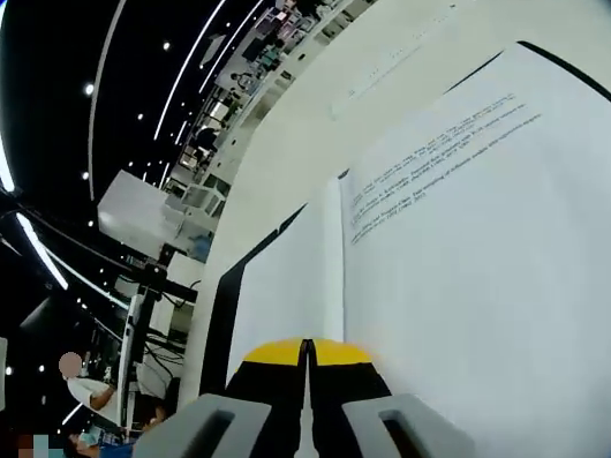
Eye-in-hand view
distance camera to the spot at (372, 133): 201 mm
distance camera to the spot at (383, 282): 113 mm
distance camera to the spot at (439, 202): 104 mm
distance camera to the spot at (413, 148): 133 mm
